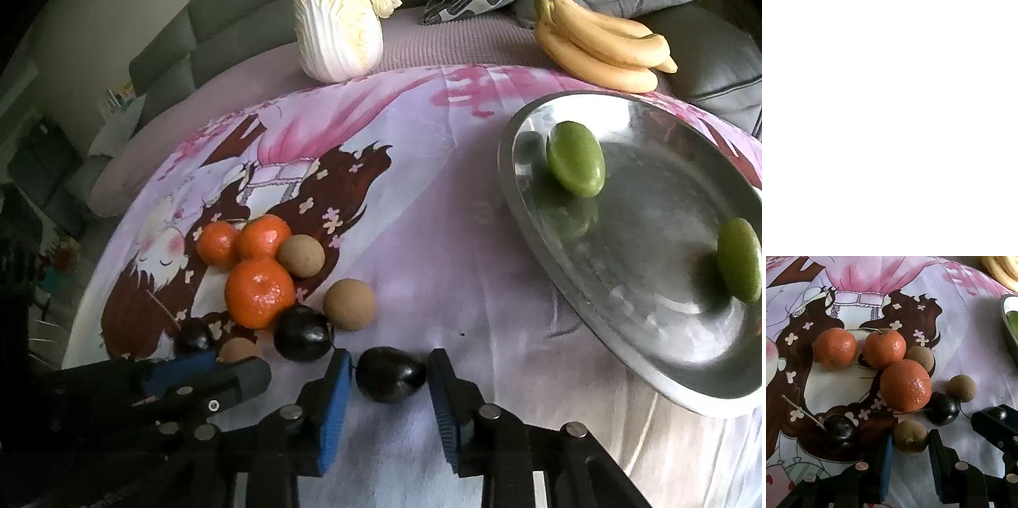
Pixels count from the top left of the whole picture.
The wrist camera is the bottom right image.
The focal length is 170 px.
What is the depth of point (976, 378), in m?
0.171
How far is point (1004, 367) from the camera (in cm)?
18.7
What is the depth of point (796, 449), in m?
0.110
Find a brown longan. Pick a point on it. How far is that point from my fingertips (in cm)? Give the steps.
Where the fingertips would meet: at (908, 435), depth ≈ 13.1 cm
Brown longan: at (910, 436), depth ≈ 11.3 cm
Ahead = object depth − fingertip depth = 11.3 − 13.1 = -1.8 cm
Right of the fingertips ≈ 0.1 cm
Down from the fingertips ≈ -0.4 cm
Distance = √(ahead² + right² + down²) = √((-1.8)² + 0.1² + (-0.4)²) = 1.8 cm
